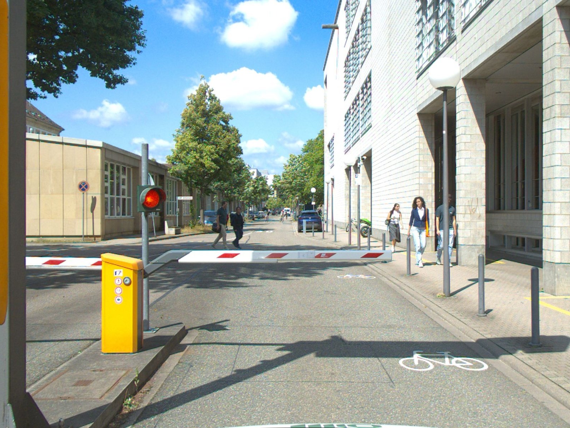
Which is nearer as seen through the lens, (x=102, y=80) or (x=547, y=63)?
(x=547, y=63)

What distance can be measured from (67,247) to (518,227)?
62.9 ft

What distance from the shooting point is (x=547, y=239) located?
10.1 m

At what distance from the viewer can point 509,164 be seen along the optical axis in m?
18.8

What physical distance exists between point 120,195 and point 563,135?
30314 mm

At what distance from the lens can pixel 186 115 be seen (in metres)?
44.3

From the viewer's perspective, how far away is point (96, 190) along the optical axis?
101 ft

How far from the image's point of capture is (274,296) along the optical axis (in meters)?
10.0

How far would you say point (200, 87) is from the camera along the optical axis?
4603 cm

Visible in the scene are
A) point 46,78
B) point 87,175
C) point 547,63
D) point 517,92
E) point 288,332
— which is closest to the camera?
point 288,332

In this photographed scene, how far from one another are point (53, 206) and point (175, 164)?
11.2 metres

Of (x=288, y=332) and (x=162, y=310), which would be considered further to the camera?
(x=162, y=310)

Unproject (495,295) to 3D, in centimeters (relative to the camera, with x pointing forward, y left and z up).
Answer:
(981, -363, -134)

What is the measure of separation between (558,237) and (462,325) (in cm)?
329

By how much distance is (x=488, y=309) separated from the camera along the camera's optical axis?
8.58 meters

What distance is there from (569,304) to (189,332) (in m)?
5.81

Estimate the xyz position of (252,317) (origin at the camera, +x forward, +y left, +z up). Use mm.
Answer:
(8207, 461, -1402)

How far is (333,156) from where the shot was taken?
198 feet

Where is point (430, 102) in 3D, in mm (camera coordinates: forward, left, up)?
(18573, -4760, 3444)

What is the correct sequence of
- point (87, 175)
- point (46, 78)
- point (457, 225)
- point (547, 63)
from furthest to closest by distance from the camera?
point (87, 175) > point (46, 78) > point (457, 225) > point (547, 63)

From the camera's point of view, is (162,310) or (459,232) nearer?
(162,310)

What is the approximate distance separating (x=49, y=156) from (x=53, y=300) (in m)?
23.3

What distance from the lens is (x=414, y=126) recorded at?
20904mm
